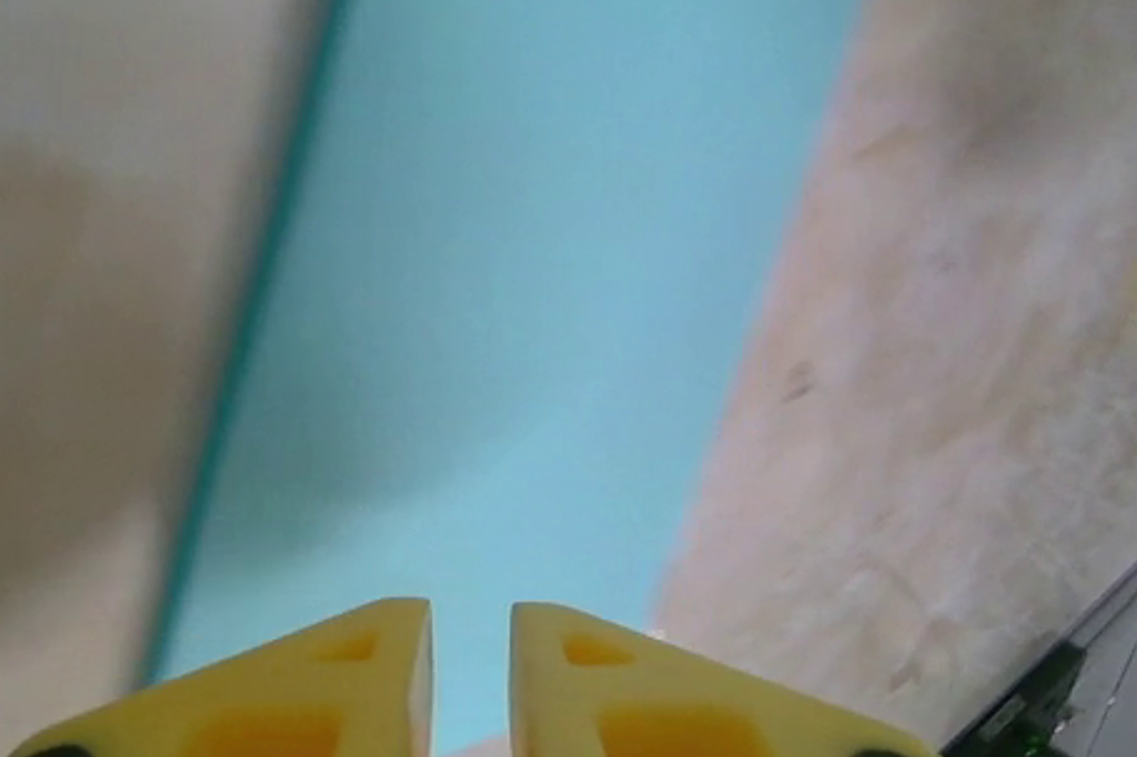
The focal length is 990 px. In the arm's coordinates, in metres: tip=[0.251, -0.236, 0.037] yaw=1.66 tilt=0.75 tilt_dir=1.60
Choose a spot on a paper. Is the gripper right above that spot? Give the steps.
Paper: at (608, 131)
Spot straight below the gripper: (302, 498)
Error right in the picture ≈ 0.049 m
Error up in the picture ≈ 0.033 m
Picture right, in the arm's axes = (cos(yaw), sin(yaw)) = (cos(1.66), sin(1.66)) = (-0.089, 0.996)
Picture up, in the arm's axes = (-sin(yaw), cos(yaw)) = (-0.996, -0.089)
Move = error right × picture right + error up × picture up = 0.049 × (-0.089, 0.996) + 0.033 × (-0.996, -0.089) = (-0.037, 0.046) m
New position = tip + move = (0.251, -0.236) + (-0.037, 0.046) = (0.214, -0.190) m
Length of the move = √((-0.037)² + 0.046²) = 0.059 m
Lined up (within 0.02 m)? 0.059 ≥ 0.02, so no
